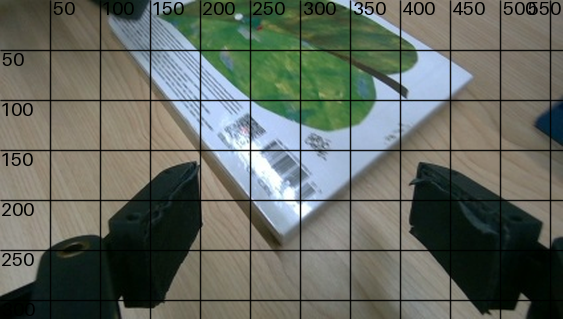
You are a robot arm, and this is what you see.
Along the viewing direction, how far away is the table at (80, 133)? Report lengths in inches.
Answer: ~6 inches
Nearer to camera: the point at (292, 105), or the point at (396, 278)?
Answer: the point at (396, 278)
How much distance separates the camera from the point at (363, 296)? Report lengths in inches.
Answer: ~5 inches
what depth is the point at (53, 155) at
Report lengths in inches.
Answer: ~6 inches
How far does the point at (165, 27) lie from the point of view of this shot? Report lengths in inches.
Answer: ~7 inches
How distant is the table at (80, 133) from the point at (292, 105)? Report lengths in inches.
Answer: ~5 inches
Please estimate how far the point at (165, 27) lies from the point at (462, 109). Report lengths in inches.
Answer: ~7 inches
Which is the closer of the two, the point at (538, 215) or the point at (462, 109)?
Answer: the point at (538, 215)
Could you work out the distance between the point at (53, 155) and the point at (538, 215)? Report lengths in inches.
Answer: ~9 inches
